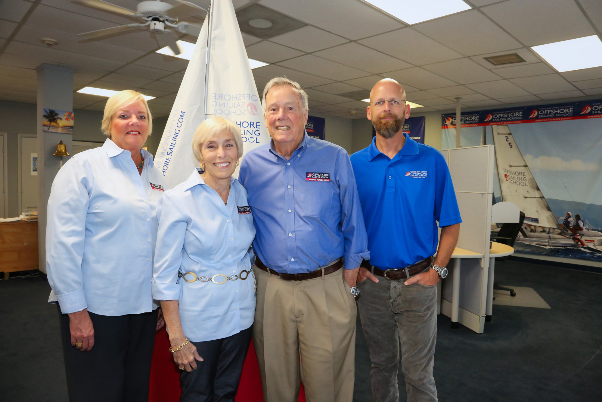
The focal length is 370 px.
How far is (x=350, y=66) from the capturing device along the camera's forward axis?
202 inches

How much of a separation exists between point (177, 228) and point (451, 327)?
3458 millimetres

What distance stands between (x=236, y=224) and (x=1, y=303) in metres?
4.54

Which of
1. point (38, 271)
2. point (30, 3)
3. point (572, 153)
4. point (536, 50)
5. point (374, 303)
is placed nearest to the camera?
point (374, 303)

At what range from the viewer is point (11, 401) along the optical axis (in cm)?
250

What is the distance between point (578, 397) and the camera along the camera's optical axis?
2.63 metres

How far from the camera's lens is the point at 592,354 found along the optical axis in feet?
10.9

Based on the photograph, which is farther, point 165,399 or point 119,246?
point 165,399

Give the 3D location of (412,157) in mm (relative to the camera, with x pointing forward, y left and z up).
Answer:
(1917, -572, 221)

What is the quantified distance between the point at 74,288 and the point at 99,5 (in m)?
2.33

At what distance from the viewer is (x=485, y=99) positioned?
701cm

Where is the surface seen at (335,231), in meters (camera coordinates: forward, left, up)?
(1.72, -0.16, -0.14)

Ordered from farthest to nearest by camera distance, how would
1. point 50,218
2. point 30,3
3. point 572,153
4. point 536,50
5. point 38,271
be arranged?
1. point 572,153
2. point 38,271
3. point 536,50
4. point 30,3
5. point 50,218

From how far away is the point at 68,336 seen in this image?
150 cm

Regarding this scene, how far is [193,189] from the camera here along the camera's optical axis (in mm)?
1472

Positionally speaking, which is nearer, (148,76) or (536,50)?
(536,50)

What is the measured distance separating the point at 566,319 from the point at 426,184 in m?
3.60

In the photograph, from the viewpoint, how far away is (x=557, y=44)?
4.14 metres

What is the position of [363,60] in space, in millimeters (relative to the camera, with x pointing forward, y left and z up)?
(4824, -803, 1812)

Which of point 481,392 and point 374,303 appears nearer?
point 374,303

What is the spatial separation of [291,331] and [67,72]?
5666 mm

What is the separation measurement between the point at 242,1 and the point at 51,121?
12.8 feet

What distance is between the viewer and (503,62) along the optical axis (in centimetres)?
478
